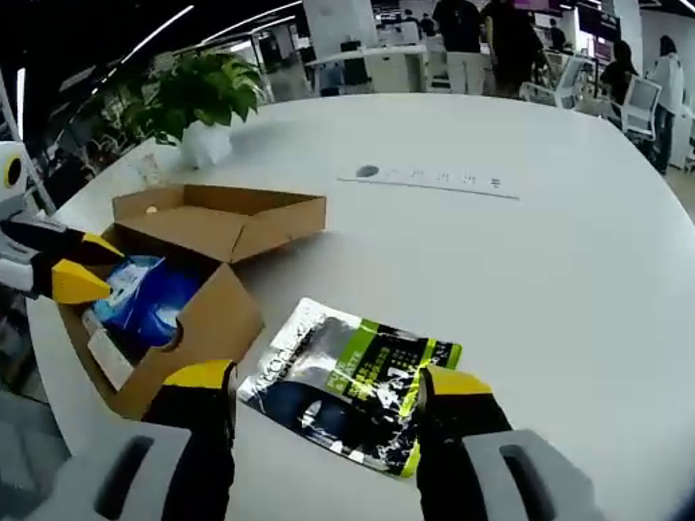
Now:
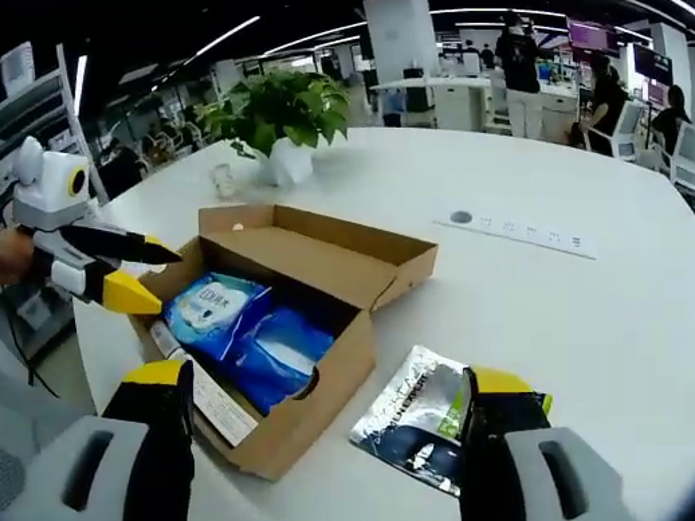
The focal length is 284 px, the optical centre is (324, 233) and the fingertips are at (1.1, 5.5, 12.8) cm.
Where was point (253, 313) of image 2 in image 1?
[149, 283]
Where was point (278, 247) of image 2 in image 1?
[176, 221]
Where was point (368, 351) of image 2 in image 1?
[246, 306]
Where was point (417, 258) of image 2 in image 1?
[283, 209]
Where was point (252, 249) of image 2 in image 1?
[155, 226]
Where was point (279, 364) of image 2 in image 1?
[163, 324]
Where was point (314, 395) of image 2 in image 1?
[184, 348]
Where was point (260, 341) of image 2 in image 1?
[155, 308]
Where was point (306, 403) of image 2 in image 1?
[177, 356]
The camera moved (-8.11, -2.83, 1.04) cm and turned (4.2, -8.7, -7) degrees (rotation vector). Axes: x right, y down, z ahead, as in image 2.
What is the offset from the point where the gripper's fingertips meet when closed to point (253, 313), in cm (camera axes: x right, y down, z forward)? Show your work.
In image 1: (149, 283)
Lens distortion: too large to triangulate
Depth by eye ≈ 27.6 cm
Right of the camera ≈ -7.3 cm
Down from the camera ≈ 8.1 cm
Offset = (right, down, depth) − fingertips = (-7.3, 8.1, 27.6) − (1.1, 5.5, 12.8) = (-8.4, 2.6, 14.8) cm
Would closing now pinch that exact spot? no
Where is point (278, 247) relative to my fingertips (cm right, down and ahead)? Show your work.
In image 1: (176, 221)
Lens distortion: too large to triangulate
Depth by eye ≈ 37.5 cm
Right of the camera = (x − centre x) × depth / focal length = (278 − 324) × 37.5 / 284 = -6.1 cm
Down from the camera = (y − centre y) × depth / focal length = (247 − 233) × 37.5 / 284 = 1.8 cm
Offset = (right, down, depth) − fingertips = (-6.1, 1.8, 37.5) − (1.1, 5.5, 12.8) = (-7.2, -3.7, 24.7) cm
Would closing now pinch that exact spot? no
